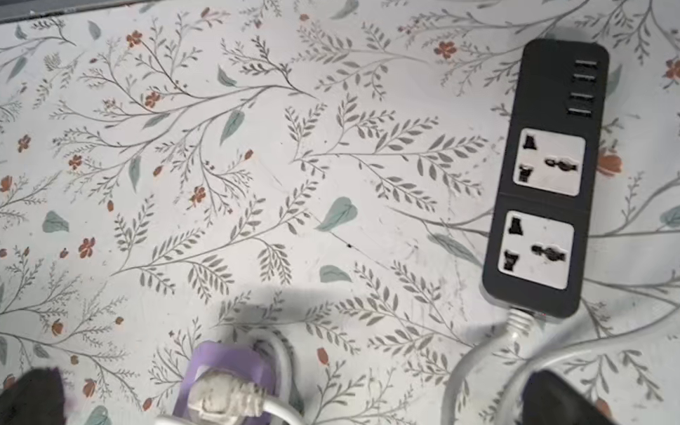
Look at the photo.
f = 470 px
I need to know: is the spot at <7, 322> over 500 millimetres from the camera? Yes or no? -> No
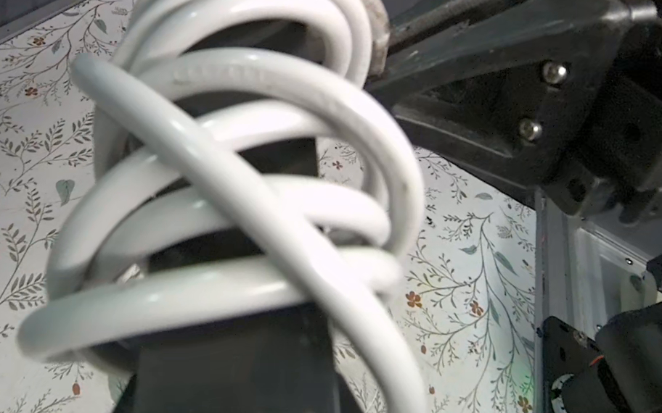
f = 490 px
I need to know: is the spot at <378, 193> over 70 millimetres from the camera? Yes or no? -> Yes
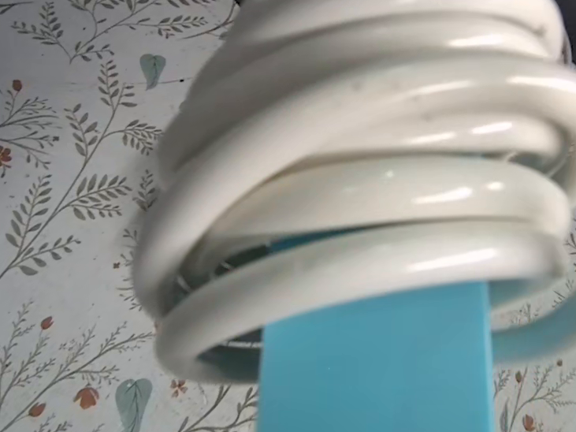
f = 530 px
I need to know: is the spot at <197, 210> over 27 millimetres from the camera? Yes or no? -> Yes
